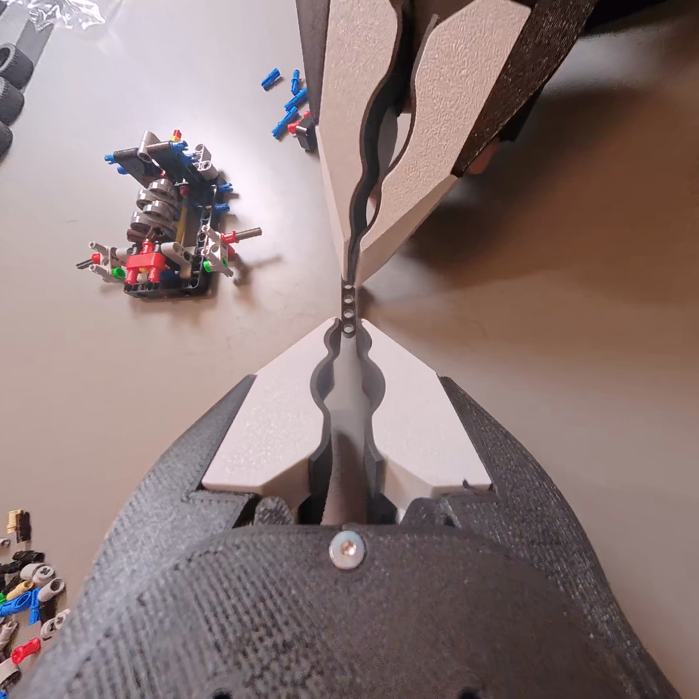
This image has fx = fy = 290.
From the lens, the spot at column 279, row 435 is about 7.6 centimetres away.
Out of the spot at column 188, row 472 and the partly built model located at column 170, row 223, the one further from the camera is the partly built model located at column 170, row 223.
Of the spot at column 522, row 434 and the spot at column 185, row 494, the camera is closer to the spot at column 185, row 494.
The spot at column 52, row 427 sits 18.9 centimetres from the camera.
The distance between the lens and the spot at column 7, row 38 is 31.6 centimetres.
From where the picture was taken, the spot at column 95, row 507 is about 17.0 centimetres away.
